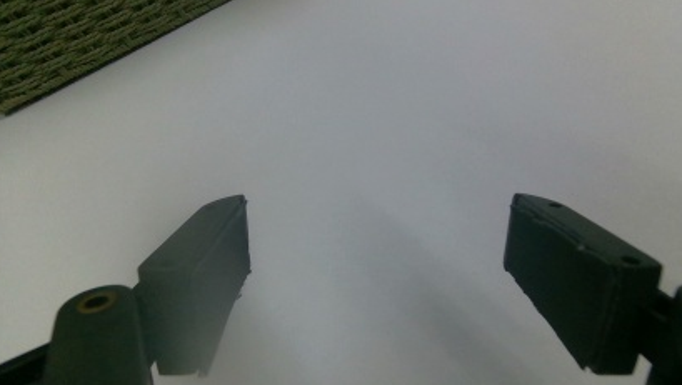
1. Straight-line distance, the point at column 667, row 324 to the point at column 15, row 229 in inches? Leave out the unit.
11.7
2. The point at column 639, row 49 is it farther from camera than the point at column 667, row 324?
yes
3. What's the depth to the point at column 255, row 354 in inches? Leave out the unit.
6.1
